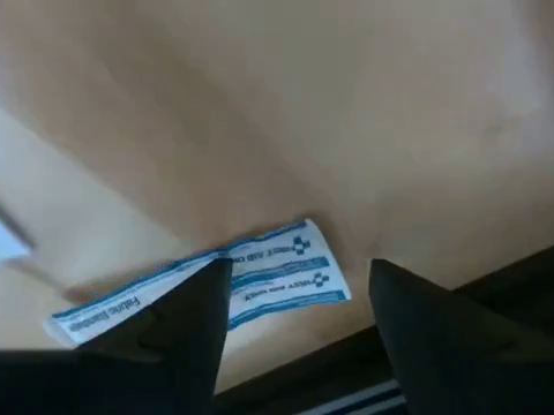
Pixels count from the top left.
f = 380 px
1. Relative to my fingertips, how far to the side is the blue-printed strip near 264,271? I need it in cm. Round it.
For the fingers to line up with the blue-printed strip near 264,271, the hand should shift 1 centimetre left.
